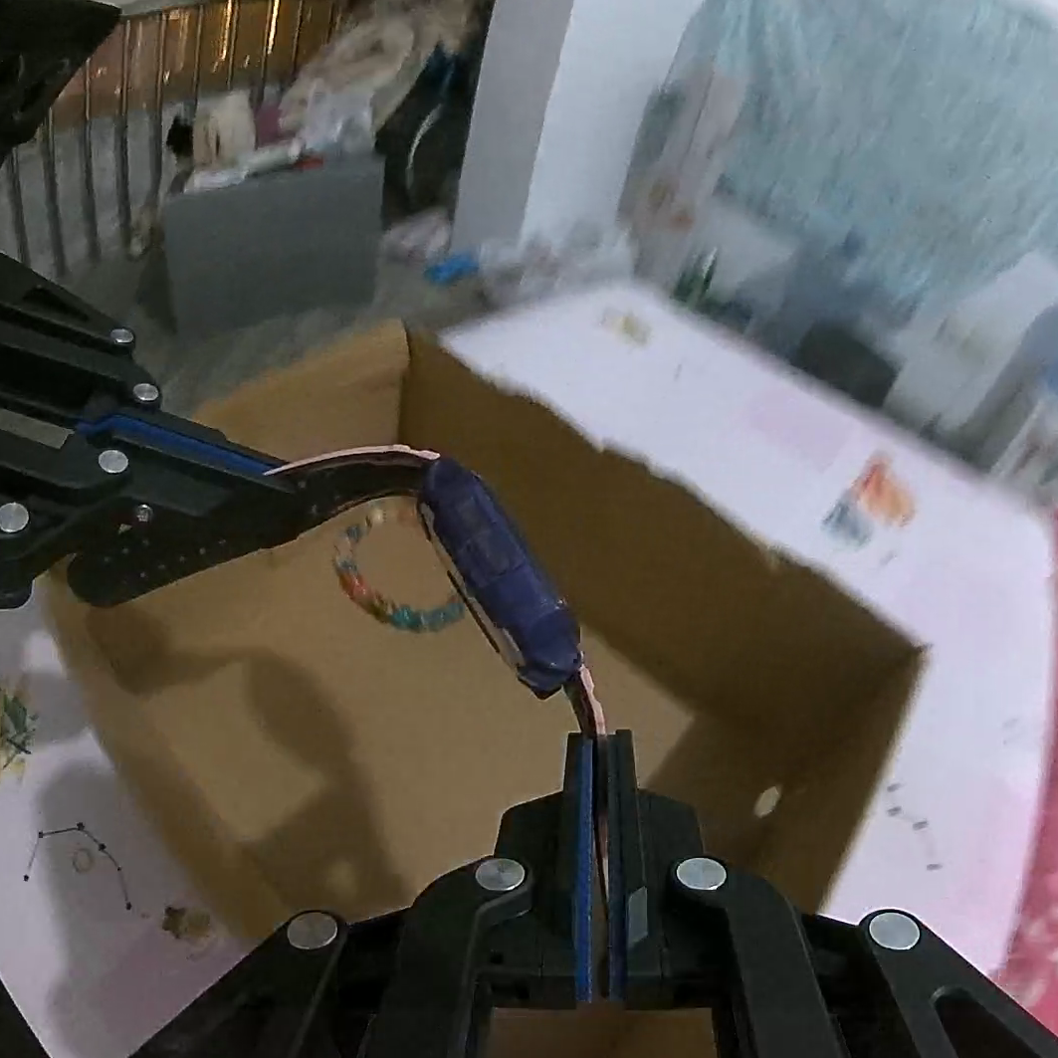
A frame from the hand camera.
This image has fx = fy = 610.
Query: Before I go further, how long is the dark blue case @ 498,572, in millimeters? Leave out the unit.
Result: 51
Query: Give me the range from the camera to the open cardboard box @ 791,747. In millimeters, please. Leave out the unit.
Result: 288
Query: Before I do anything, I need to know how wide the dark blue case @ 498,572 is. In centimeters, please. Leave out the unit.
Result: 1.5
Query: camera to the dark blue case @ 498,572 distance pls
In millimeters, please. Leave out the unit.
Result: 110
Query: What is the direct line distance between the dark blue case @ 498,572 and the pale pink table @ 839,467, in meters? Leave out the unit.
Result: 0.455
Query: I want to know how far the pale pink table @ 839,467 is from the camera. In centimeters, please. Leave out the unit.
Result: 49.3
